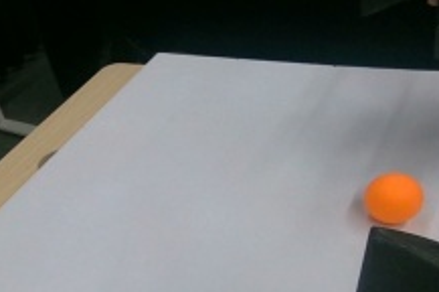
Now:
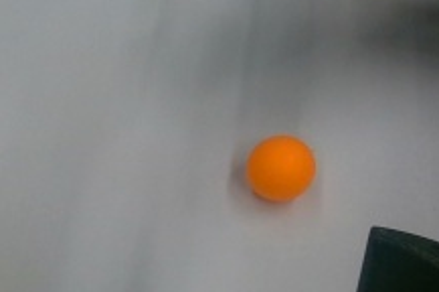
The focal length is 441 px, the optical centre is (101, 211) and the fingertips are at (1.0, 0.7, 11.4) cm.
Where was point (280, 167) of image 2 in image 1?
[392, 194]
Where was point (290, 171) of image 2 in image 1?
[401, 197]
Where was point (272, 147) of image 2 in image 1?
[387, 180]
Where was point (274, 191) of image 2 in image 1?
[385, 214]
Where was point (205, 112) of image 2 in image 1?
[339, 163]
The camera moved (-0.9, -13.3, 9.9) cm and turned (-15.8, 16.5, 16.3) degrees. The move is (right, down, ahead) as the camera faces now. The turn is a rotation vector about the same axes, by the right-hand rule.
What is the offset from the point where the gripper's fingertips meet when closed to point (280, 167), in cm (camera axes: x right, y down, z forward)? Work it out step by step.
In image 1: (392, 194)
Lens distortion: small
Corrected for the turn = (392, 194) rotated by (15.8, -16.5, -16.3) degrees = (218, 18)
Shift in y = 18 − 167 = -149 px
Pixels from centre = 18 − 211 = -193 px
Depth = (focal length × move down − pixels from centre × move ahead) / shift = (441 × (-13.3) − (-193) × 9.9) / (-149) = (-5865.3 − (-1910.7)) / (-149) = -3954.6 / (-149) = 26.5 cm
Right of the camera = (x − centre x) × depth / focal length = (280 − 101) × 26.5 / 441 = 10.8 cm
Down from the camera = (y − centre y) × depth / focal length = (167 − 211) × 26.5 / 441 = -2.6 cm
From the fingertips = (right, down, depth) − fingertips = (10.8, -2.6, 26.5) − (1.0, 0.7, 11.4) = (9.8, -3.3, 15.1) cm
Between the fingers? no
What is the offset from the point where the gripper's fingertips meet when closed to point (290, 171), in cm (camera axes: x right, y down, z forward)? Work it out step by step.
In image 1: (401, 197)
Lens distortion: small
Corrected for the turn = (401, 197) rotated by (15.8, -16.5, -16.3) degrees = (225, 20)
Shift in y = 20 − 171 = -151 px
Pixels from centre = 20 − 211 = -191 px
Depth = (focal length × move down − pixels from centre × move ahead) / shift = (441 × (-13.3) − (-191) × 9.9) / (-151) = (-5865.3 − (-1890.9)) / (-151) = -3974.4 / (-151) = 26.3 cm
Right of the camera = (x − centre x) × depth / focal length = (290 − 101) × 26.3 / 441 = 11.3 cm
Down from the camera = (y − centre y) × depth / focal length = (171 − 211) × 26.3 / 441 = -2.4 cm
From the fingertips = (right, down, depth) − fingertips = (11.3, -2.4, 26.3) − (1.0, 0.7, 11.4) = (10.3, -3.1, 14.9) cm
Between the fingers? no
